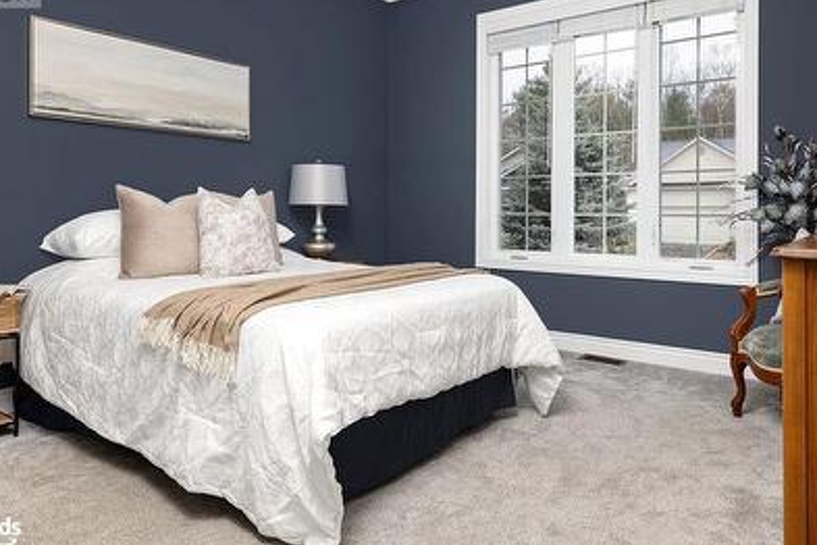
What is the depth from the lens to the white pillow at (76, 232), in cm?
296.9
